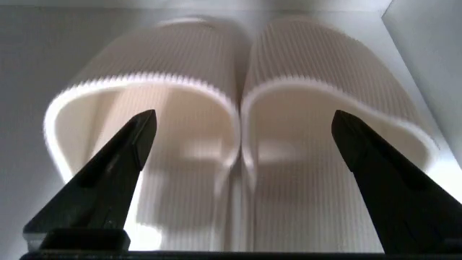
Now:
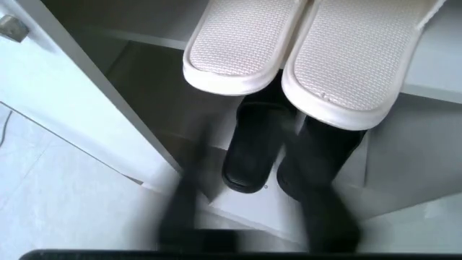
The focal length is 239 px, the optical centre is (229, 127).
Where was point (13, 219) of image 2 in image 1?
out of view
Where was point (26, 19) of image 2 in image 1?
out of view
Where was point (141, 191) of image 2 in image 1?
out of view
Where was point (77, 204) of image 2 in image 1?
out of view
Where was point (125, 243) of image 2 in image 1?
out of view
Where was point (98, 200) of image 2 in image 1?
out of view
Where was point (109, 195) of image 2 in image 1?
out of view
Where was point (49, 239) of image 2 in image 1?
out of view
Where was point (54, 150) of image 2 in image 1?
out of view
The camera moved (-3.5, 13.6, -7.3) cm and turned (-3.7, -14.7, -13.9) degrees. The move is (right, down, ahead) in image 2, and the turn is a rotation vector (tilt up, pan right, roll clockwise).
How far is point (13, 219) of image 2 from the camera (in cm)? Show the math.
Match in image 1: out of view, so can't triangulate
Depth by eye ≈ 84.1 cm
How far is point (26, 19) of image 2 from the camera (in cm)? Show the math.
Match in image 1: out of view, so can't triangulate
Depth by eye ≈ 16.3 cm
